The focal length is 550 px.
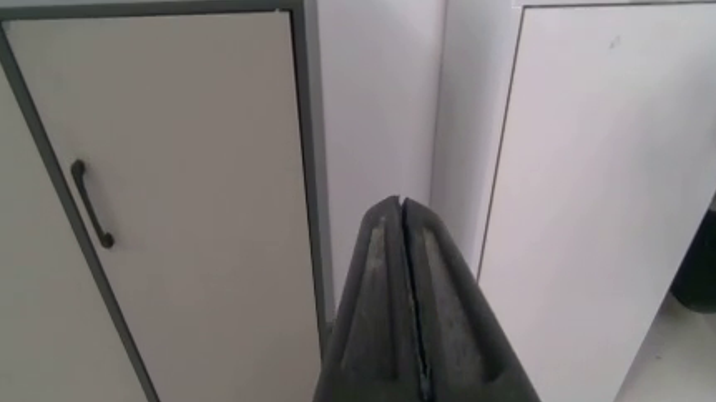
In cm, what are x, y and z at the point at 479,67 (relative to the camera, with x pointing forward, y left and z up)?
(49.3, -10.9, 11.9)

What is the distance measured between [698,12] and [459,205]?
10.60 inches

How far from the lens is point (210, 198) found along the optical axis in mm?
487

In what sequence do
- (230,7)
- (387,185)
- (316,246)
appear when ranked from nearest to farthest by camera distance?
(230,7), (316,246), (387,185)

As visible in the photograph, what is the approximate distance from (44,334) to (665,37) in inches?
25.74

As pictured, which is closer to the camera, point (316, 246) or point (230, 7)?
point (230, 7)

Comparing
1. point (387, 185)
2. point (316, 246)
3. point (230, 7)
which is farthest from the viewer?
point (387, 185)

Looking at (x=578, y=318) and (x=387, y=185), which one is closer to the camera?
(x=578, y=318)

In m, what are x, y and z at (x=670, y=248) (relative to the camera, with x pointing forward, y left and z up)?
(0.540, -0.316, -0.048)

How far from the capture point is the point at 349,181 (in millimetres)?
767

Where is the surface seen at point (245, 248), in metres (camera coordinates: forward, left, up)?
(0.521, 0.108, -0.046)

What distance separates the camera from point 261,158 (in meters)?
0.47

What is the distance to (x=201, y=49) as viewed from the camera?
16.19 inches

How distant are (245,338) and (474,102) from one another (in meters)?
0.35

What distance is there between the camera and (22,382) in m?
0.62

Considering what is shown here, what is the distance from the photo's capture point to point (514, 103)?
444 mm

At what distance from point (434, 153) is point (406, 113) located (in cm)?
6.6

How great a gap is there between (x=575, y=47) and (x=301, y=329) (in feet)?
1.27

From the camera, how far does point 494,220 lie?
0.51 m

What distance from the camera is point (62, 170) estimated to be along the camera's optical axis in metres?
0.46

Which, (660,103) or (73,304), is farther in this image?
(73,304)

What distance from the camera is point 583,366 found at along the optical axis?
0.65m

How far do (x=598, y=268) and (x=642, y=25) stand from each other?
24.8 centimetres
